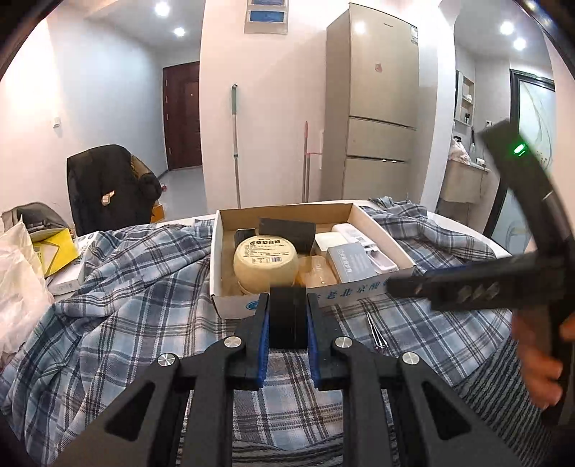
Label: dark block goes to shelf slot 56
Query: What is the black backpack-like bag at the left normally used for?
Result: Carrying belongings
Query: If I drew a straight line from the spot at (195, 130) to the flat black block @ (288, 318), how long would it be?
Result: 433.4 centimeters
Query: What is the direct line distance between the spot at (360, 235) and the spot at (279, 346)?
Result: 25.9 centimeters
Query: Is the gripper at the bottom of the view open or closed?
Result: The gripper looks partly closed, with a dark block between its fingers.
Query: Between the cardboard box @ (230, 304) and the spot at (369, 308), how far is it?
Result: 15.4 centimeters
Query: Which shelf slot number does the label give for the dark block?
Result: Slot 56
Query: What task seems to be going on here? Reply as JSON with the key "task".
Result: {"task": "moving items into or out of an open box on a table"}
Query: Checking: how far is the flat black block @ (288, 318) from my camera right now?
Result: 10.7 centimeters
